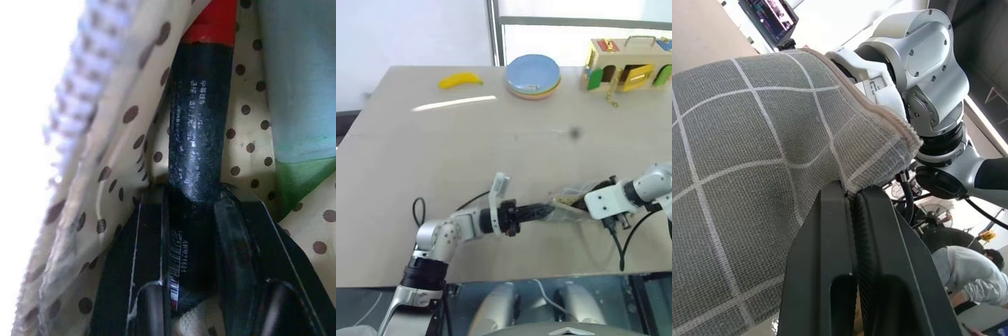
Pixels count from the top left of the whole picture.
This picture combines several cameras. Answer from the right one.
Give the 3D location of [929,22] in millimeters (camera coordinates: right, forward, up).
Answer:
(69, 217, 113)

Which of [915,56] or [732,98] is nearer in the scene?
[732,98]

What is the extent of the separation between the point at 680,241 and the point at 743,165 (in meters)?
0.035

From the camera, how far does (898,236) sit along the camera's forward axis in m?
0.067

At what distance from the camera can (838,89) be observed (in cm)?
12.9

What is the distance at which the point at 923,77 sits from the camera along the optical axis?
22.7 centimetres

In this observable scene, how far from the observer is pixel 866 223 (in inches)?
2.80

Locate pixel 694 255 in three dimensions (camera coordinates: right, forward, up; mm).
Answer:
(-46, 84, -28)

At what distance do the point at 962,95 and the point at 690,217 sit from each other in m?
0.253

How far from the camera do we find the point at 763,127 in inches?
4.70

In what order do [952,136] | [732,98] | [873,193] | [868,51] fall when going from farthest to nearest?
[952,136], [868,51], [732,98], [873,193]

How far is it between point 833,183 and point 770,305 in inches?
1.66

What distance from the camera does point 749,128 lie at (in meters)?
0.117

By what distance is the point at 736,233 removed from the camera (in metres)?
0.091

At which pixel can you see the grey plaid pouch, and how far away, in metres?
(759,176), 0.107 metres

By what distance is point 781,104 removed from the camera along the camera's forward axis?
130 mm

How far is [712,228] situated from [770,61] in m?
0.104

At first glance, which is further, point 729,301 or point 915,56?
point 915,56
